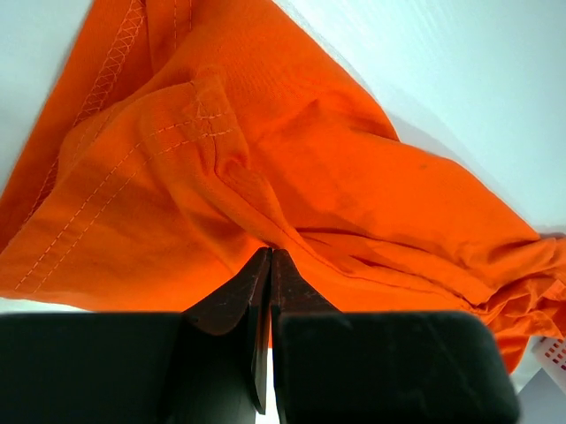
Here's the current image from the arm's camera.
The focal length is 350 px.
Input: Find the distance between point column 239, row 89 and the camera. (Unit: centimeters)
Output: 13.9
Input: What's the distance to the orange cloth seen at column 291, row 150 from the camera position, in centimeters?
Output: 17.8
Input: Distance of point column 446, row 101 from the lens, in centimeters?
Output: 22.2
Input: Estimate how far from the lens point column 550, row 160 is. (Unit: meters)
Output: 0.318
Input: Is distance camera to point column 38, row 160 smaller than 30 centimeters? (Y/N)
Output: Y.
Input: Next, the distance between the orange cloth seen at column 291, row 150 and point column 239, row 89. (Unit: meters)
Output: 0.048
